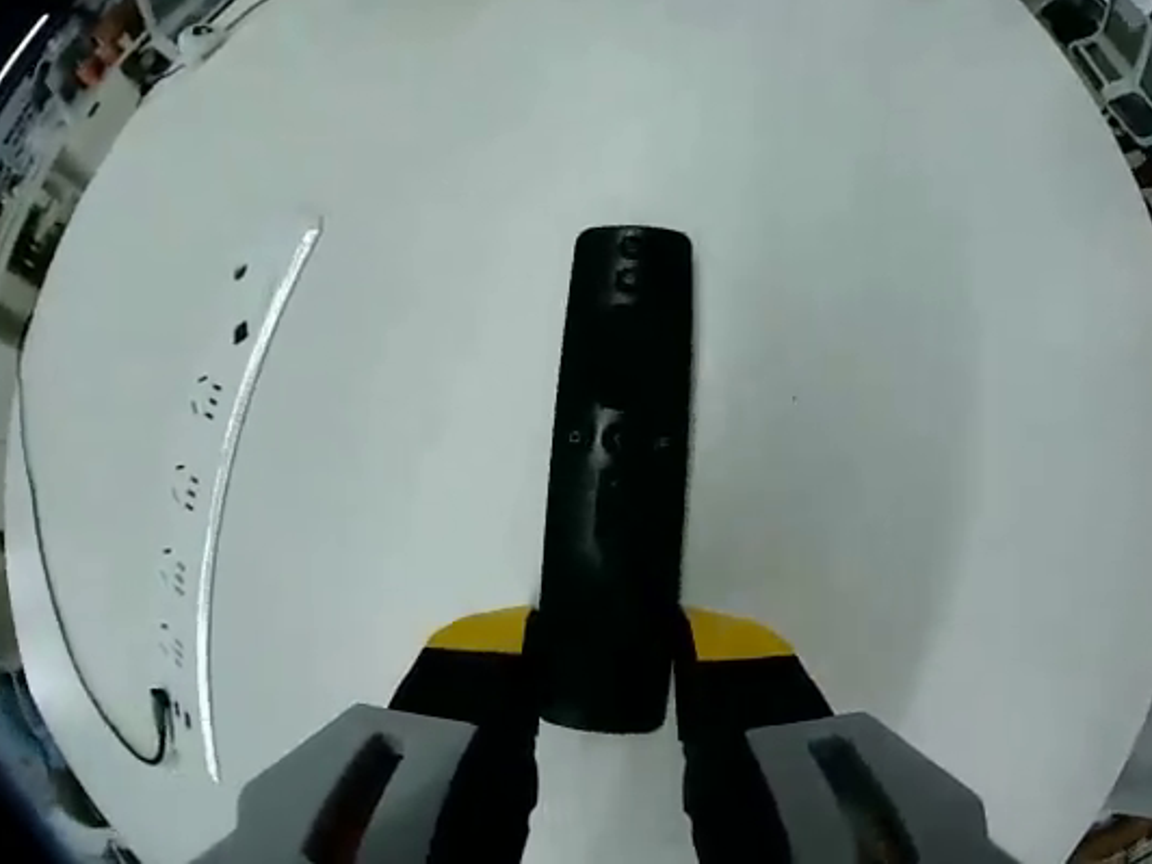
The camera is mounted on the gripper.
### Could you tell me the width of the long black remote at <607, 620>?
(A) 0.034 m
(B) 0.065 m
A

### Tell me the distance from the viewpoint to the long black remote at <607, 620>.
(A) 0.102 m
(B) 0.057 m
A

